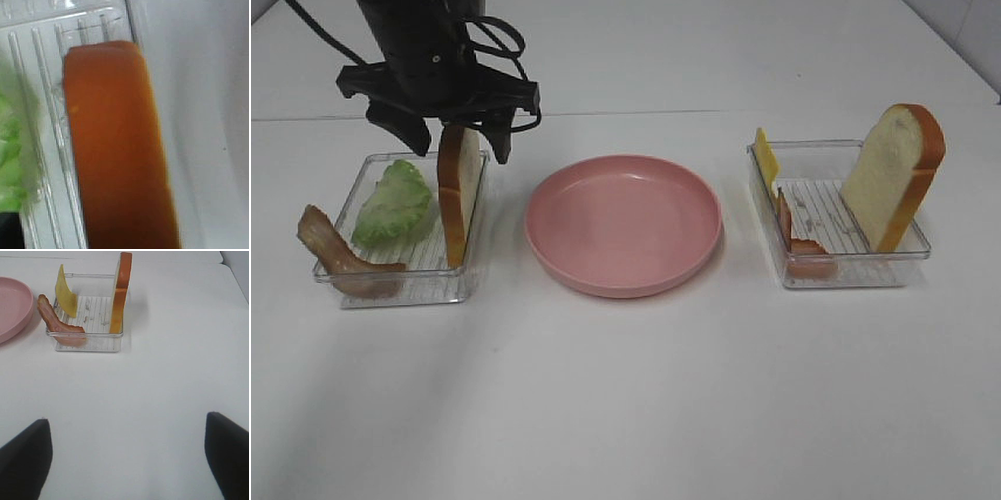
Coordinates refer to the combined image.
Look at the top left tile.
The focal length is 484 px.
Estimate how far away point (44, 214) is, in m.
0.234
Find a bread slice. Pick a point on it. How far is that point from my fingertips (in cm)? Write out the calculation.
Where the fingertips would meet: pixel (161, 242), depth: about 12.1 cm
Bread slice: pixel (129, 225), depth: about 9.4 cm
Ahead = object depth - fingertip depth = 9.4 - 12.1 = -2.7 cm
Right of the fingertips: about -0.6 cm
Down from the fingertips: about -1.0 cm
Distance = sqrt(ahead^2 + right^2 + down^2) = sqrt((-2.7)^2 + (-0.6)^2 + (-1.0)^2) = 2.9 cm
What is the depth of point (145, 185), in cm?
9.6
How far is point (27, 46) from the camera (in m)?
0.230
